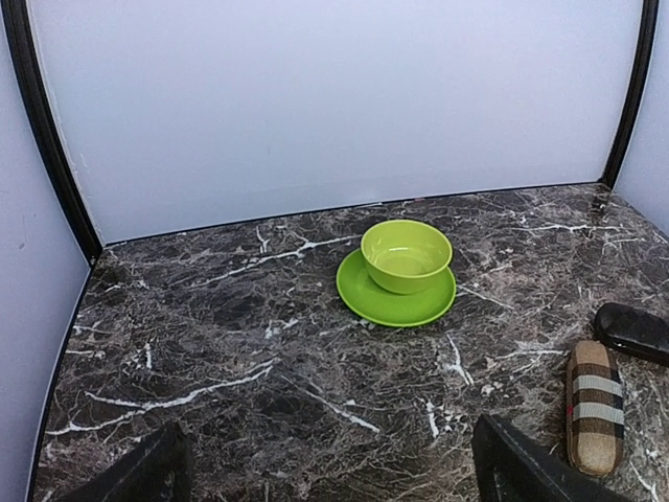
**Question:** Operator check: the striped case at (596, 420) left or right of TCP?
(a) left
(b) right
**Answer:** (b)

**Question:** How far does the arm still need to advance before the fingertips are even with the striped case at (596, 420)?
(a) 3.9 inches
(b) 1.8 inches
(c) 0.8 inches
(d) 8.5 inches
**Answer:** (a)

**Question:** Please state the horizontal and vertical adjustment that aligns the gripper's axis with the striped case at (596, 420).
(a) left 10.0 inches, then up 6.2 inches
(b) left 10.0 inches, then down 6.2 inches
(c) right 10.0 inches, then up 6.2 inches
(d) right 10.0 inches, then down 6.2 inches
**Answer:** (d)

